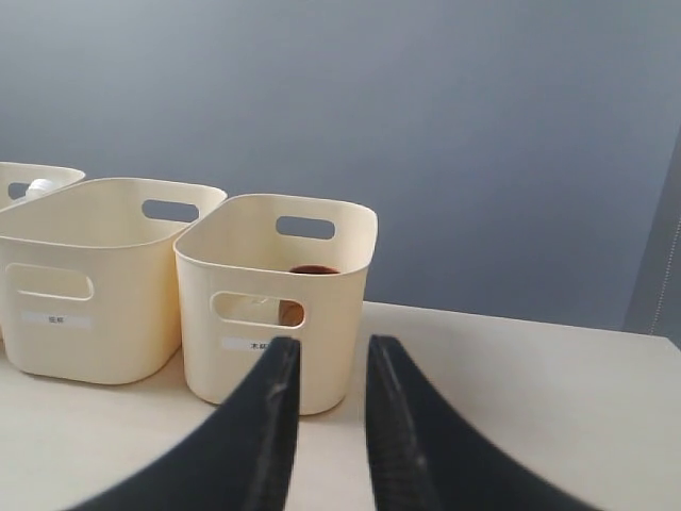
how far away is the surface at (585, 144) from the camera in this shot
Measure in inches. Answer: 35.8 inches.
Which one is more distant from the lens: the surface at (275, 73) or the surface at (379, 385)? Answer: The surface at (275, 73).
What is the direct line distance between the surface at (668, 306) and the surface at (61, 162)? Measure in inches. Answer: 45.5 inches.
Please determine how far apart the surface at (585, 144) and the surface at (443, 244) are. Measure in inches. Answer: 11.8 inches.
Estimate depth: the surface at (501, 163). Measure in inches. Answer: 36.8 inches.
